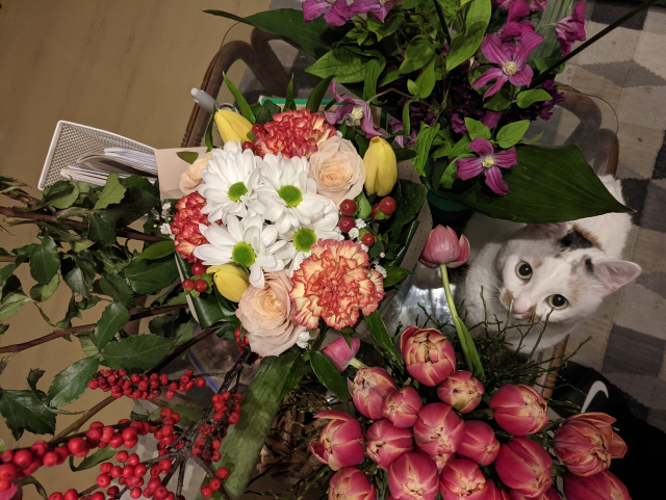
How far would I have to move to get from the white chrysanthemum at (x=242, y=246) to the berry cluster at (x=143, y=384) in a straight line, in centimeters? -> roughly 15.3cm
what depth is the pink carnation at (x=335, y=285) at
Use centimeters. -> Close to 32.8cm.
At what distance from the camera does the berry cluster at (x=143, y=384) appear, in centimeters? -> The berry cluster at (x=143, y=384) sits about 38.6cm away.
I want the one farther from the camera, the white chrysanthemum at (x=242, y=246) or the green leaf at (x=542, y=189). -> The green leaf is further away.
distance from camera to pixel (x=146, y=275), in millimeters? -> It's roughly 430mm from the lens.
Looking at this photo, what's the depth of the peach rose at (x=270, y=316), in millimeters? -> The depth is 343mm.
